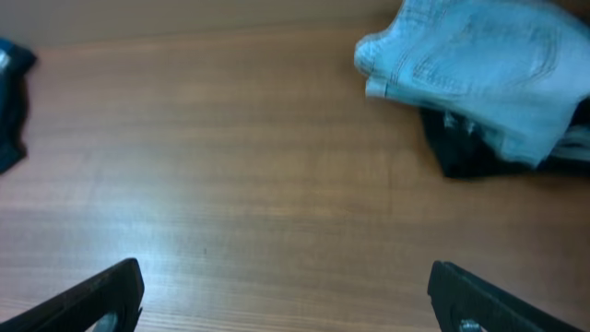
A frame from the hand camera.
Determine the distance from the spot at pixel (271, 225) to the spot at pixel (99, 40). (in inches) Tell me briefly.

Roughly 22.4 inches.

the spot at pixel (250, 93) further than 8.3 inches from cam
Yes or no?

yes

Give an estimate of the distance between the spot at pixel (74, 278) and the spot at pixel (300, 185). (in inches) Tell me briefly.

Around 12.6 inches.

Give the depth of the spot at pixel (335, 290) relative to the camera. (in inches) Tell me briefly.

Roughly 13.3 inches.

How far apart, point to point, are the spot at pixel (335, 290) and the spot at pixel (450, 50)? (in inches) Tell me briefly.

approx 13.1 inches

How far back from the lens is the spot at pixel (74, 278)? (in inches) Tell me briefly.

15.2 inches.

